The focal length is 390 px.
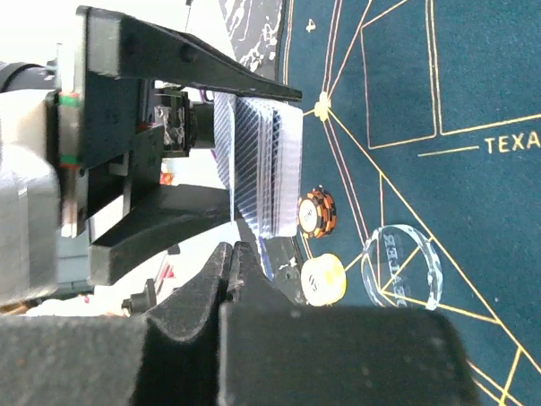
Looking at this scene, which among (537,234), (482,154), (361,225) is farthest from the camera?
(361,225)

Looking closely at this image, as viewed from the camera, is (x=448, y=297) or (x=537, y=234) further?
(x=448, y=297)

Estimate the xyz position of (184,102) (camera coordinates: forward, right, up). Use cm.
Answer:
(46.3, -10.3, 12.1)

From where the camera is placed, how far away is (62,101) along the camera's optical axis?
0.144 metres

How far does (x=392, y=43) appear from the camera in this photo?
25.8cm

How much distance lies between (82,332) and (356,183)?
28.3 centimetres

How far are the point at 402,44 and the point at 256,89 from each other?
11.3 centimetres

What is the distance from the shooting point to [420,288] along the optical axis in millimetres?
247

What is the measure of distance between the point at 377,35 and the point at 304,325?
0.911ft

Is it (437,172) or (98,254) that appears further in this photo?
(437,172)

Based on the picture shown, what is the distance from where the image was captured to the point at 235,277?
4.04 inches

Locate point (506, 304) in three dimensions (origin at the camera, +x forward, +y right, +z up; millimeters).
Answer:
(200, 119, -51)

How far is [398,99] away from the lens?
10.14 inches

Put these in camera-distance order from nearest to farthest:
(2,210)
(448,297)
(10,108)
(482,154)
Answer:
(2,210), (10,108), (482,154), (448,297)

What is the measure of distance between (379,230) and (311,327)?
0.842ft

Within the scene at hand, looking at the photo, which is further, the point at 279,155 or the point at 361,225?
the point at 361,225

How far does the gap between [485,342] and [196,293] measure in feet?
0.616

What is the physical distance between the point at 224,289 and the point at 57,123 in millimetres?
104

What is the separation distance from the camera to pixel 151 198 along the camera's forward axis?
223 mm

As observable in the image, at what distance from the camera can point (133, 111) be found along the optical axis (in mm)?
187

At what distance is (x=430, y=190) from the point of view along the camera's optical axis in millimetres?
239

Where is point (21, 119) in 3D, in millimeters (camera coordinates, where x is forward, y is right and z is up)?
(130, -86, 29)

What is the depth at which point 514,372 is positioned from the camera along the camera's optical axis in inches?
7.80
